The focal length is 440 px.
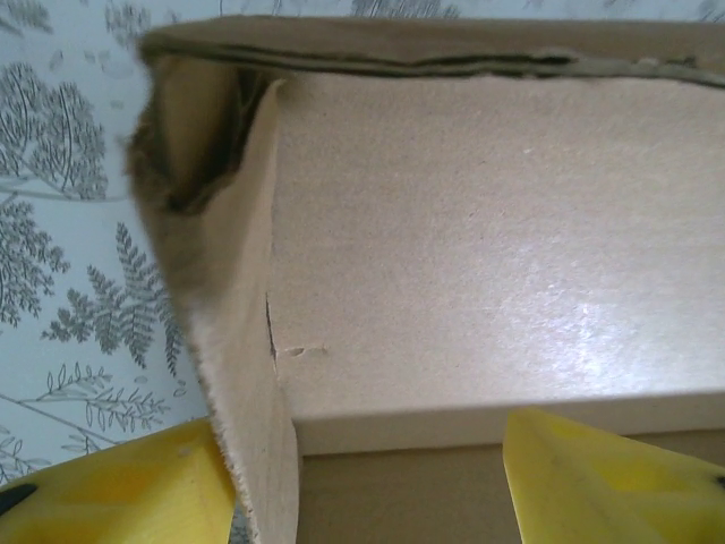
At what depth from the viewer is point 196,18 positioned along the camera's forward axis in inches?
7.39

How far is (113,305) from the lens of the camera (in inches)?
7.25

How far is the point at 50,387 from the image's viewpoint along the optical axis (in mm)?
179

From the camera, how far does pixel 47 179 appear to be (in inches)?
6.83

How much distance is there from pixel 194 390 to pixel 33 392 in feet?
0.201

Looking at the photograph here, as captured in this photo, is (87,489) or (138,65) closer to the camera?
(87,489)

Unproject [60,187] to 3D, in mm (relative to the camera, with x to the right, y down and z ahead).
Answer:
(-123, -34, 175)

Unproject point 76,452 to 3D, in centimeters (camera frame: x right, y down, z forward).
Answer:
(-12.2, 7.6, 18.3)

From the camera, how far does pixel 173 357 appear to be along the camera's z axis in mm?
193

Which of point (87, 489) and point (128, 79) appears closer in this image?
point (87, 489)

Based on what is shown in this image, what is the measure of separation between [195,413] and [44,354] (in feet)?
0.212

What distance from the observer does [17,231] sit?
0.563ft

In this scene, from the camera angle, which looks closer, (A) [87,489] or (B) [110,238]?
(A) [87,489]

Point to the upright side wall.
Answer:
[232,340]

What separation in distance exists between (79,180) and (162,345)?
7.5 centimetres

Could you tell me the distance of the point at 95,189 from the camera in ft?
0.588

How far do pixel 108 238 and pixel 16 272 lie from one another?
0.035m

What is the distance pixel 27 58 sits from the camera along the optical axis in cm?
16.9
